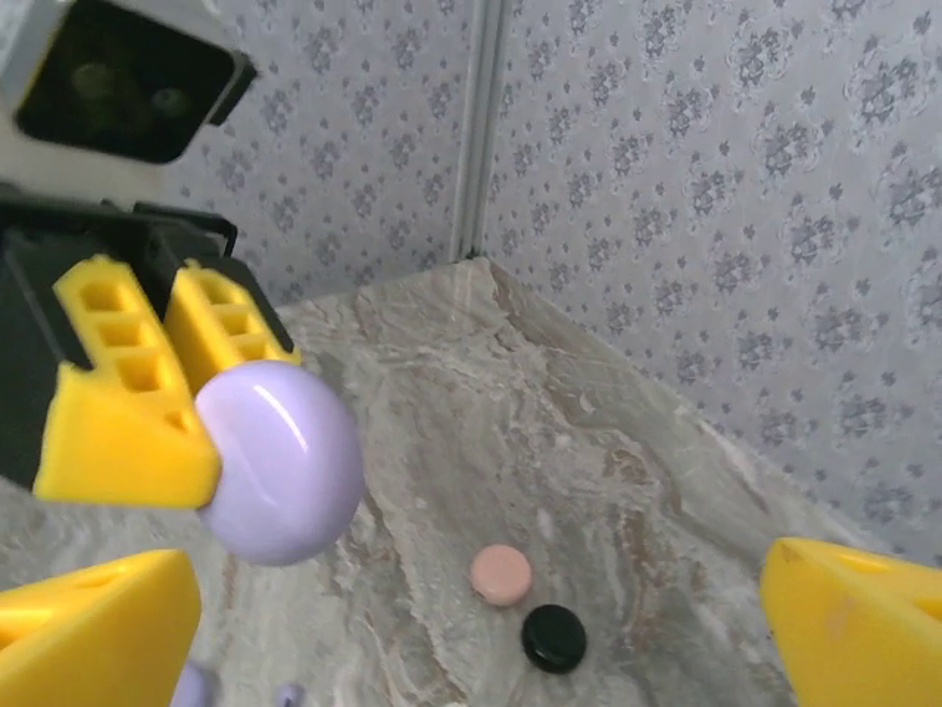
If this photo were rotated 180 degrees, would the pale lavender earbud located at (289, 492) end up to the right or left of the pink disc located at (502, 575)?
Answer: right
After turning the image a quarter turn clockwise, would the pink disc located at (502, 575) sit below or above the pale lavender earbud located at (289, 492)?
Answer: below
Which direction, left or right, do you sweep the black disc located at (554, 641) to get it closer to the gripper, as the camera sees it?
Answer: left
If a function returns true when its first argument is farther from the camera, does `check(the pale lavender earbud located at (289, 492), the pink disc located at (502, 575))` return true?
Answer: no
